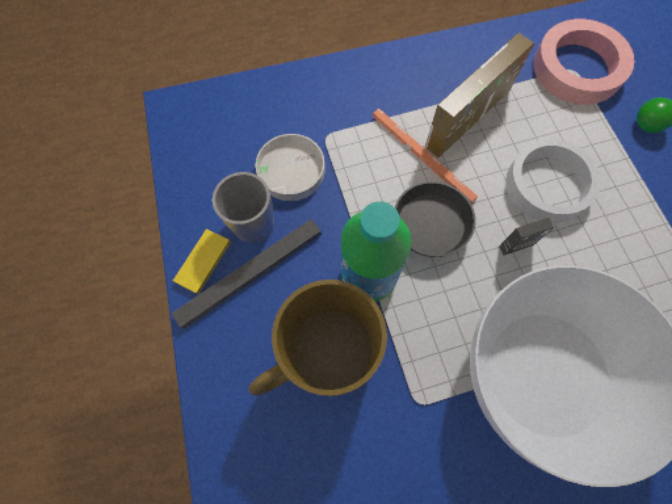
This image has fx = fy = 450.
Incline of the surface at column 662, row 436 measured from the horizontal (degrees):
81°
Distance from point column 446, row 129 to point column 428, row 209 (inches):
3.5 in
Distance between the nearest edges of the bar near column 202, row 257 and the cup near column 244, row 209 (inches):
0.4 in
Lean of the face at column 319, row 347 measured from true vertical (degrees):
90°
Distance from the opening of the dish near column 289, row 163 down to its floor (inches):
0.5 in
